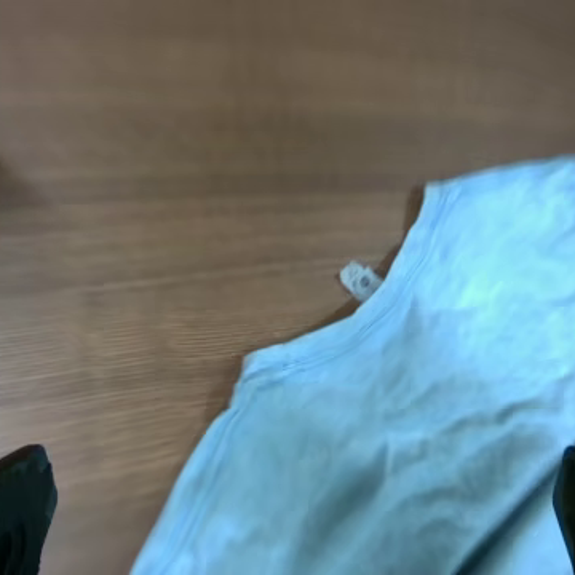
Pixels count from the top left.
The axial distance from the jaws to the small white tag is 21.8 cm.
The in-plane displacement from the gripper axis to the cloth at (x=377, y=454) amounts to 4.1 cm to the right and 14.9 cm down.
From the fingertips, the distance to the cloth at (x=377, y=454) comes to 22.2 cm.
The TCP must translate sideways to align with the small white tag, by 3.2 cm to the right.
